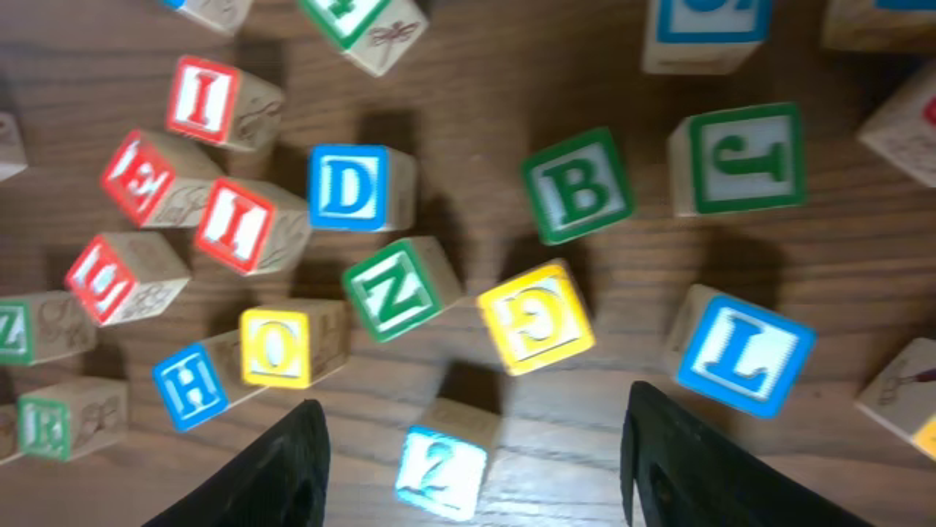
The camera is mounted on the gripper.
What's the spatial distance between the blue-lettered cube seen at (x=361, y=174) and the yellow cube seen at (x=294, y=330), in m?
Approx. 0.06 meters
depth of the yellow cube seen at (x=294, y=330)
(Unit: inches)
Approx. 7 inches
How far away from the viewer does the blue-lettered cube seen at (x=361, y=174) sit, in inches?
Approx. 7 inches
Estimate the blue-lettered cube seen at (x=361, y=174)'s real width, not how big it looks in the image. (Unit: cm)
Approx. 4 centimeters
